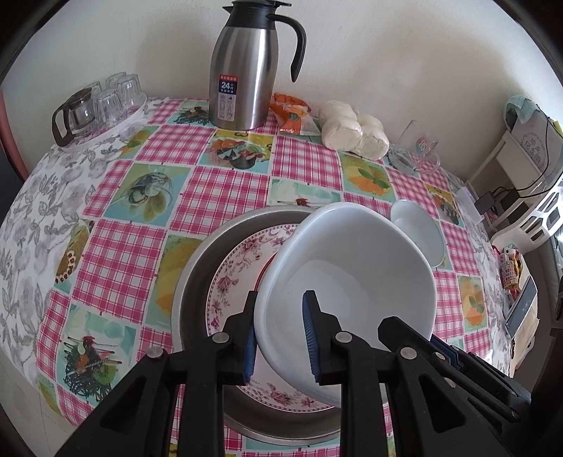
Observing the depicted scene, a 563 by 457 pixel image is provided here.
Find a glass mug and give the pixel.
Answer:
(417, 151)

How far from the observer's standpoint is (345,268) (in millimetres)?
159

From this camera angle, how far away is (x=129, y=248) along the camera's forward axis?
23.1cm

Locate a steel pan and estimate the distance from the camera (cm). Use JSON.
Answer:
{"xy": [201, 260], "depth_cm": 18.2}

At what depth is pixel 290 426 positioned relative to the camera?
133mm

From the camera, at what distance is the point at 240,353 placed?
2.88 inches

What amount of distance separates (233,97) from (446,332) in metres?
0.550

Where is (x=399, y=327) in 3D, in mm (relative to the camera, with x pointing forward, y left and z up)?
(108, -71, -51)

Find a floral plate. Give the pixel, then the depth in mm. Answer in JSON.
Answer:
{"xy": [239, 267], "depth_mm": 202}

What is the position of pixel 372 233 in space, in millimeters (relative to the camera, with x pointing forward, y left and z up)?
(136, -62, 6)

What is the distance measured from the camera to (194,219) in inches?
10.69

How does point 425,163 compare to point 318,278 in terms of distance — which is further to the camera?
point 425,163

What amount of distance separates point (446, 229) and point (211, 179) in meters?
0.483

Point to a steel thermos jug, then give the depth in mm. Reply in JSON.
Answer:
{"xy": [243, 70], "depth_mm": 281}

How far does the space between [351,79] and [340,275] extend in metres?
0.509

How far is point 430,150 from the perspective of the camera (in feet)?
1.194

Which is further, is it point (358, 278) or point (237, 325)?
point (358, 278)

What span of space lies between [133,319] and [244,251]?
0.155 m

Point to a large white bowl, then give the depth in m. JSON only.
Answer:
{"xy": [352, 267], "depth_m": 0.157}

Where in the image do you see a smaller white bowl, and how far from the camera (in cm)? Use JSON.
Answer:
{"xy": [419, 232], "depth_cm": 30.1}

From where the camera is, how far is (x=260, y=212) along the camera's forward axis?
21.8 centimetres

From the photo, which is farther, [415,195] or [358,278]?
[415,195]

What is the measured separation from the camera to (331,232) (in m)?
0.137
